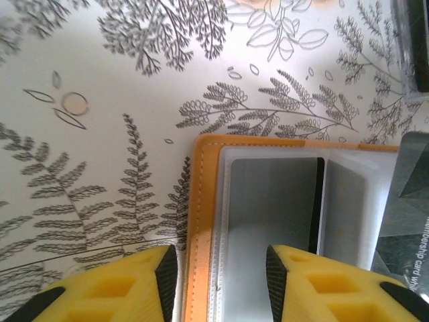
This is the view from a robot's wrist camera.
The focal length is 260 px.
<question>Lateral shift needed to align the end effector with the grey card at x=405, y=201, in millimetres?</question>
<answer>About 66 millimetres right.</answer>
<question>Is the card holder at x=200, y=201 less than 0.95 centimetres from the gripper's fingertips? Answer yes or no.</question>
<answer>no</answer>
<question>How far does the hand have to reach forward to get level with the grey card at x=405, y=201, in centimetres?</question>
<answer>Around 0.8 centimetres forward.</answer>
